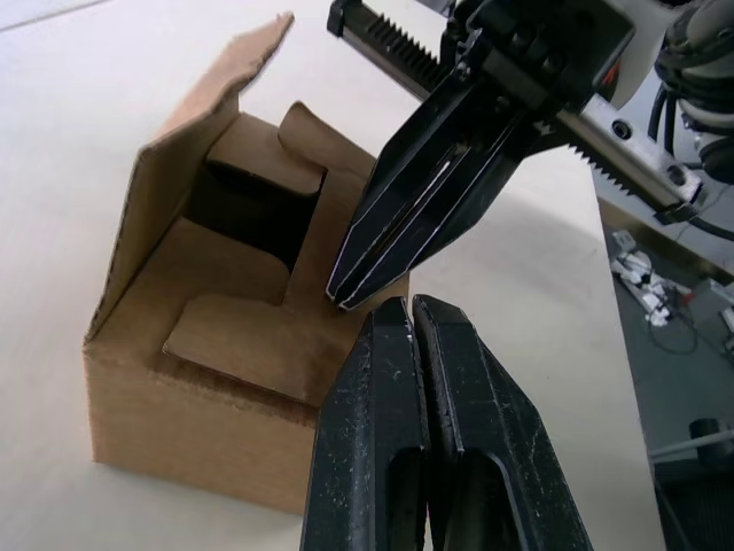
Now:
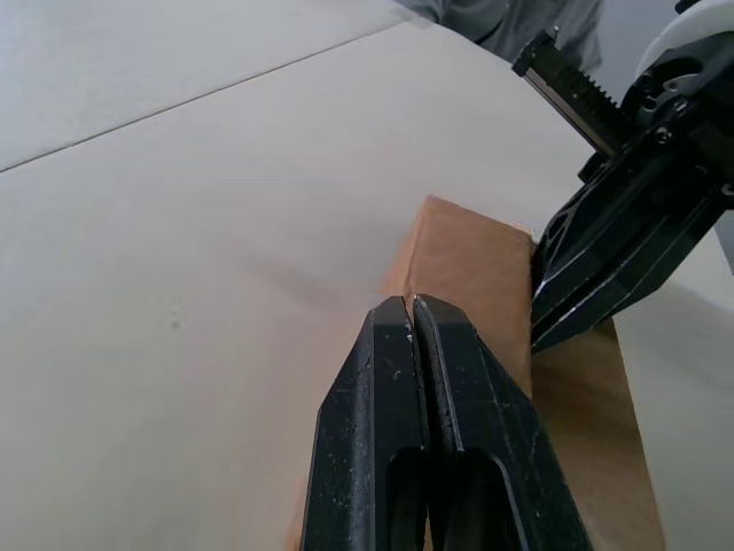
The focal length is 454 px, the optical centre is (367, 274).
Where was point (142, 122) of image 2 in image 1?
out of view
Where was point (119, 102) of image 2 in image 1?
out of view
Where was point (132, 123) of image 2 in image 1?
out of view
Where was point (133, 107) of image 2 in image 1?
out of view
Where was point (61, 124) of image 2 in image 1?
out of view
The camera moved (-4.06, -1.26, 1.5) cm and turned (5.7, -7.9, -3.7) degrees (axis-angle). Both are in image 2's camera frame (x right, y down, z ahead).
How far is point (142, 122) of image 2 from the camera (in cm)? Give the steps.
Match in image 1: out of view, so can't triangulate
Depth by eye ≈ 23.1 cm
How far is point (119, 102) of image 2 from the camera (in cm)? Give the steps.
Match in image 1: out of view, so can't triangulate
Depth by eye ≈ 23.0 cm
